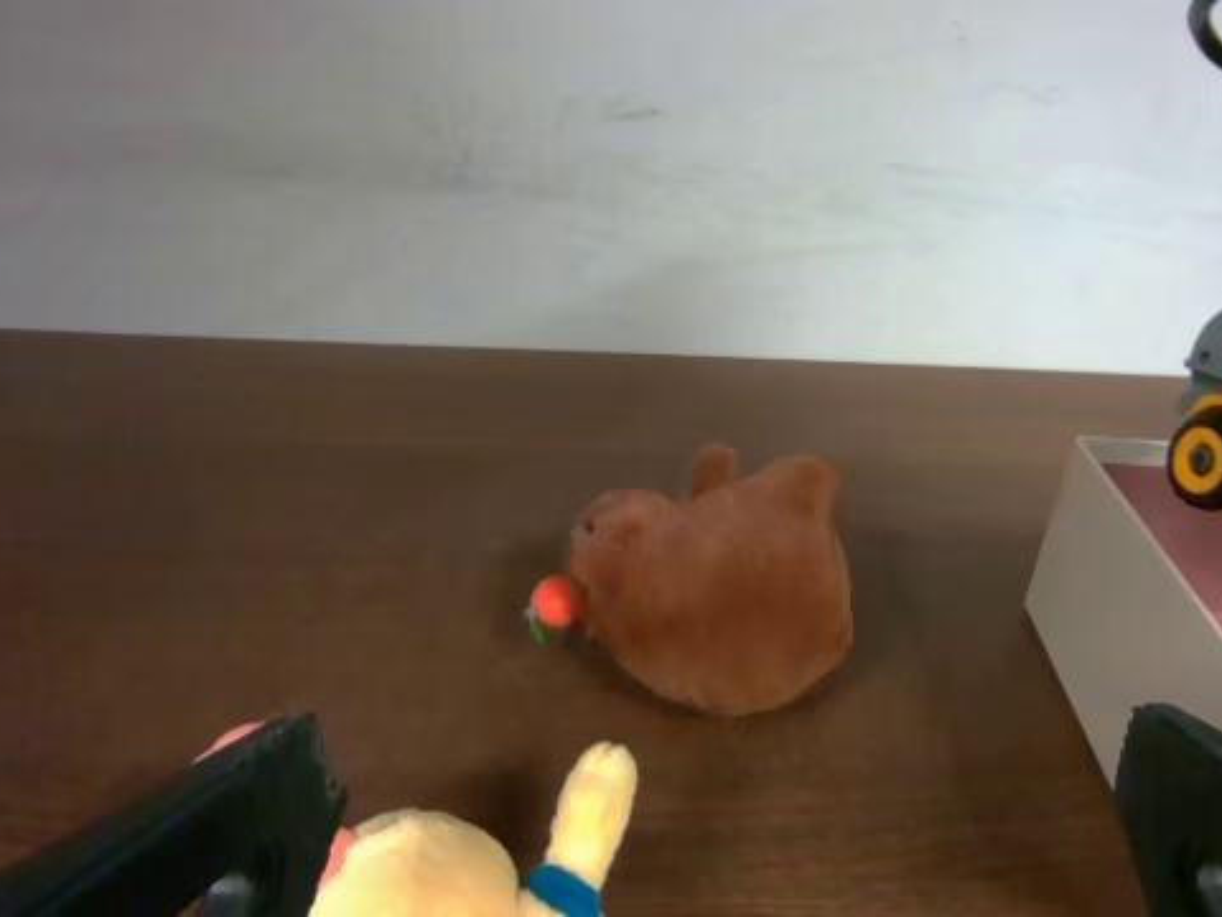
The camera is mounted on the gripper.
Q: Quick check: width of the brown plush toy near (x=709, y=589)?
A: The physical width of the brown plush toy near (x=709, y=589) comes out to 110mm.
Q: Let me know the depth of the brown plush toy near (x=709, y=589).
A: The distance between the camera and the brown plush toy near (x=709, y=589) comes out to 297mm.
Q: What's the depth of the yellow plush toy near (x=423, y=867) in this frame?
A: The estimated depth of the yellow plush toy near (x=423, y=867) from the camera is 198mm.
